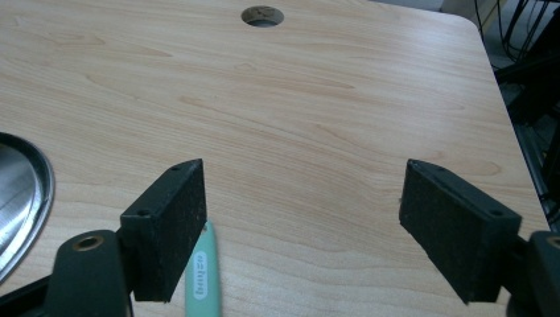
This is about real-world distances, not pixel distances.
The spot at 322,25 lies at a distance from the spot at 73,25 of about 0.27 metres.
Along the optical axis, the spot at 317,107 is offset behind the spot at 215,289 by 0.10 metres.
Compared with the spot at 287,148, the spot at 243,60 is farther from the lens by 0.06 metres.
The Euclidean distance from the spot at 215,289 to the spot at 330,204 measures 0.09 metres.
